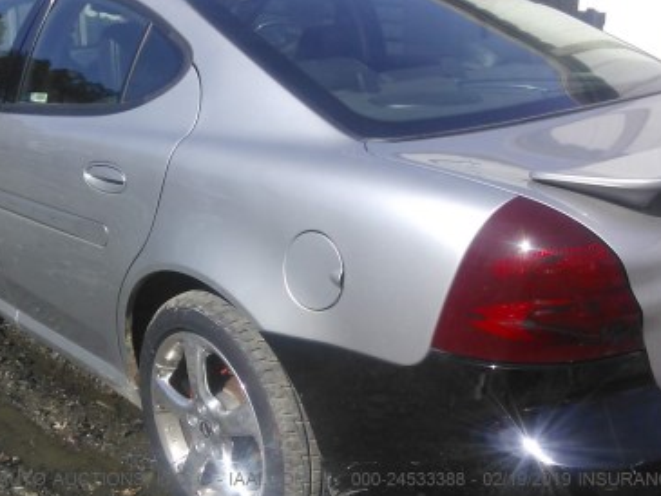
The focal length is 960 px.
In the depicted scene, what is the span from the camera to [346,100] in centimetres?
238

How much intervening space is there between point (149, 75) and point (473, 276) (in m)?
1.28

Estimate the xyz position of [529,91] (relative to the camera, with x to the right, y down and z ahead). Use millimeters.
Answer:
(528, -415, 2547)

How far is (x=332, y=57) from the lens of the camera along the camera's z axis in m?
2.58

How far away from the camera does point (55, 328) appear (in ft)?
10.5

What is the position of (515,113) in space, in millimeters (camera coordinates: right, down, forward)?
(463, -338, 2408)

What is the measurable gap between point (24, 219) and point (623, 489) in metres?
2.04

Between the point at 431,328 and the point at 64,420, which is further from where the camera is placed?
the point at 64,420

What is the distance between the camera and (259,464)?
8.09ft

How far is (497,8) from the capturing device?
3.08 meters

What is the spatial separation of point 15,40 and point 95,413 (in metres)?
1.32

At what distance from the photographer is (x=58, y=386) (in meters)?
3.60

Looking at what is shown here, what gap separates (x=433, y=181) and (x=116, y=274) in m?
1.13

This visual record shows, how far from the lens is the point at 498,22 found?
2.95 m

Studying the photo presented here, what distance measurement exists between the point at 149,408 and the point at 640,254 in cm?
154

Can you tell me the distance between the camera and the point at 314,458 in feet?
7.52

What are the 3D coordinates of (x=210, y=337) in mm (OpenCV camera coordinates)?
(-298, 224, 2399)

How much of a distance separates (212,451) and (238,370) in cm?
38

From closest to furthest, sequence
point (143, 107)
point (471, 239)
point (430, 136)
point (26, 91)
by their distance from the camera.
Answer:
point (471, 239), point (430, 136), point (143, 107), point (26, 91)

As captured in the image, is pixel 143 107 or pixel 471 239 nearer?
pixel 471 239

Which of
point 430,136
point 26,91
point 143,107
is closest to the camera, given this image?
point 430,136

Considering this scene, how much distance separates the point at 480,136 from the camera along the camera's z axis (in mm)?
2244

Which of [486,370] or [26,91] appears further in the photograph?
[26,91]
